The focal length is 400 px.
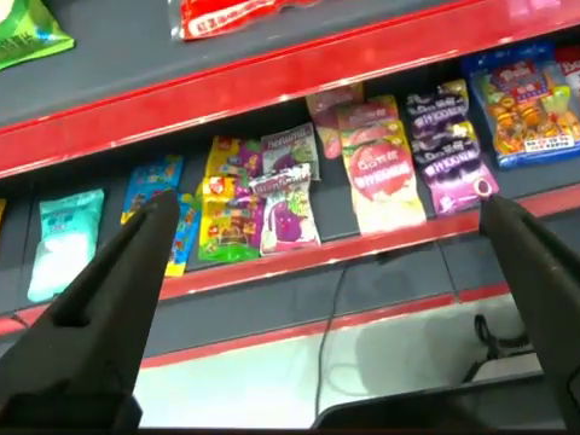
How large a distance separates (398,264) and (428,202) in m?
0.38

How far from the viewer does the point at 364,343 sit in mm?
1011

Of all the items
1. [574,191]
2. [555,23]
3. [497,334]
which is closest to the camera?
[555,23]

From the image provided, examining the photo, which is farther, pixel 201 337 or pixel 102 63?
pixel 201 337

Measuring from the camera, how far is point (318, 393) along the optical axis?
98.6 centimetres

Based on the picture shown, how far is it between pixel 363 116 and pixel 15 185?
699 mm

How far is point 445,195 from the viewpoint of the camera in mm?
646

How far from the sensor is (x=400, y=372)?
97.6cm

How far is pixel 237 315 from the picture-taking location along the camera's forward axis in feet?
3.34

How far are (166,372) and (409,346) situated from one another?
0.64 meters

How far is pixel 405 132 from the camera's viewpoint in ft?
2.35

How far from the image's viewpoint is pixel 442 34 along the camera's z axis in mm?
300

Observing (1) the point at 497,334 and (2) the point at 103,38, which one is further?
(1) the point at 497,334

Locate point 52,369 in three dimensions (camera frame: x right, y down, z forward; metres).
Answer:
(-0.041, 0.026, 0.069)

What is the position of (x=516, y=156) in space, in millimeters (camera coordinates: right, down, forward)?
(366, -98, 634)

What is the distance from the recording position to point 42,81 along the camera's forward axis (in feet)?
1.19

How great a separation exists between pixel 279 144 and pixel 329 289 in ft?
1.39
